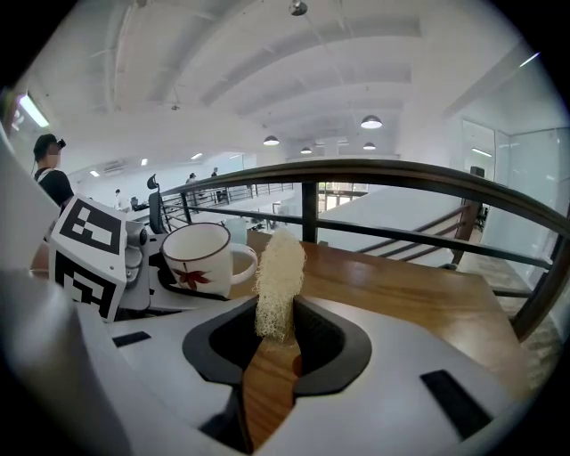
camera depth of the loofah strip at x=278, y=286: 9.5 centimetres
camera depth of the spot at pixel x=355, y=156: 447.8 centimetres
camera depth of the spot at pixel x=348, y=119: 336.9 centimetres
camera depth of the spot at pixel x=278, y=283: 9.6 centimetres
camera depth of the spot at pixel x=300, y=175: 48.6 centimetres
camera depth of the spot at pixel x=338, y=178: 42.2 centimetres
